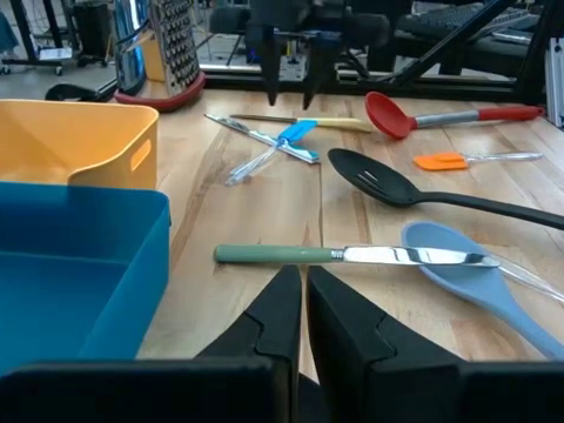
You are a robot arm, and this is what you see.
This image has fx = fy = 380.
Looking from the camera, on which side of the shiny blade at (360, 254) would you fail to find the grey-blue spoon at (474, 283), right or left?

left

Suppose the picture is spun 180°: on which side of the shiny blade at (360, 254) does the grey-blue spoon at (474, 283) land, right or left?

left

